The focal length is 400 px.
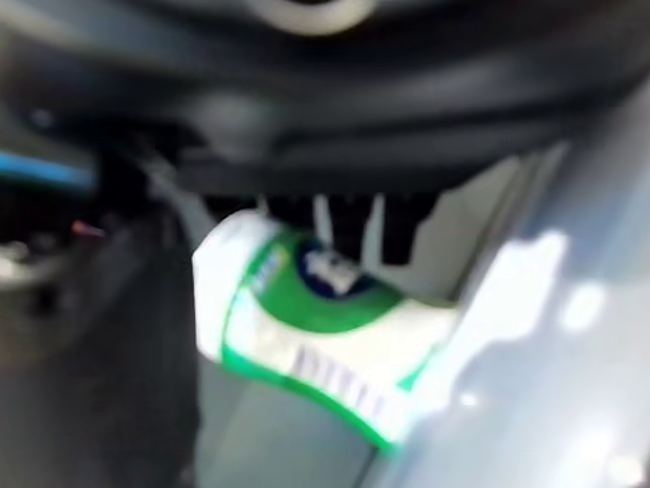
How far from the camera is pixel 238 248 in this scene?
0.387 feet

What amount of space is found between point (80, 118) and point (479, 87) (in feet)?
0.159

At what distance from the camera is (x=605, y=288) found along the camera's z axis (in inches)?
2.58

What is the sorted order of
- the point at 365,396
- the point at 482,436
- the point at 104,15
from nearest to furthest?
the point at 104,15 → the point at 482,436 → the point at 365,396

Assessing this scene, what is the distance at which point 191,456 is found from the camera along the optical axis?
0.075 m

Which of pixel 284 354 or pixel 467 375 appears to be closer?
pixel 467 375

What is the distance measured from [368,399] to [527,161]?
66 millimetres

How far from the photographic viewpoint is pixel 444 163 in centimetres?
5.9

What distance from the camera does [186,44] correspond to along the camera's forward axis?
4.5 cm

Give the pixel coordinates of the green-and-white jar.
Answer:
(321,318)

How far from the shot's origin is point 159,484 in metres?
0.068

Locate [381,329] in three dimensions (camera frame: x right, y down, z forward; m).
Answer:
(0.014, 0.021, 0.098)

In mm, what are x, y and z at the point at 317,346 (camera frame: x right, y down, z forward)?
(-2, 27, 102)

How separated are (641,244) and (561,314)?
0.017 meters

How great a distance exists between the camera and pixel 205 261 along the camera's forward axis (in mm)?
120

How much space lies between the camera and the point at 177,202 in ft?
0.217

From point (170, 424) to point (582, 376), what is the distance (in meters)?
0.070

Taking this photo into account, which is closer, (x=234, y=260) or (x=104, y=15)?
(x=104, y=15)
